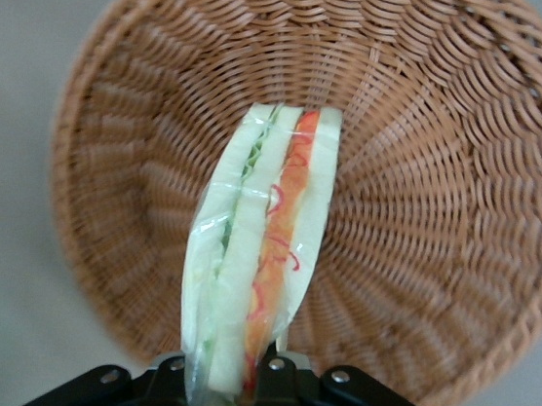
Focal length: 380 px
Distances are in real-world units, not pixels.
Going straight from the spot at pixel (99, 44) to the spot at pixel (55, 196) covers 94 mm.
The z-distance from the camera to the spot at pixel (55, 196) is 227 mm.
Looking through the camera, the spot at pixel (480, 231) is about 229 mm away.
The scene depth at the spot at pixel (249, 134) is 158 mm.
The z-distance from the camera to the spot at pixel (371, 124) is 228 mm.
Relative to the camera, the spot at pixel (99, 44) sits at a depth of 198 mm.
